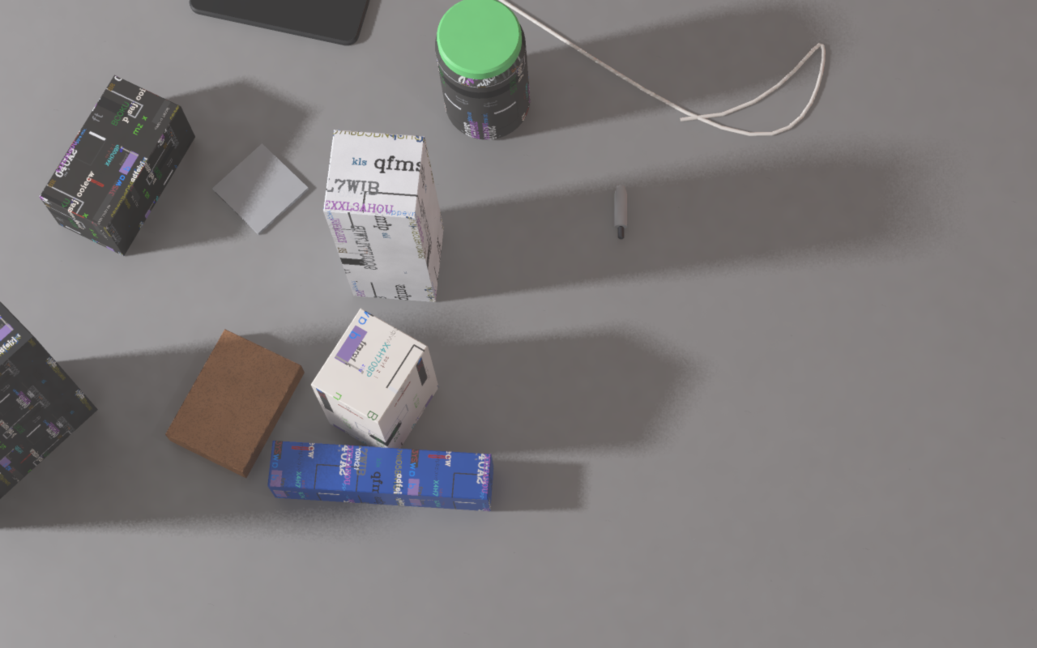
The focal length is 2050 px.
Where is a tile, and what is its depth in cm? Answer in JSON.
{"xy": [260, 189], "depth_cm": 182.4}
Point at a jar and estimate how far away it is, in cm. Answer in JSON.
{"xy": [483, 68], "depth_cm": 170.3}
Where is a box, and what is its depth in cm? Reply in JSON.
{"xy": [376, 382], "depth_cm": 164.3}
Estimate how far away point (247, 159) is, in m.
1.834
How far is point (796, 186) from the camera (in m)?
1.811
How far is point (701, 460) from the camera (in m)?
1.738
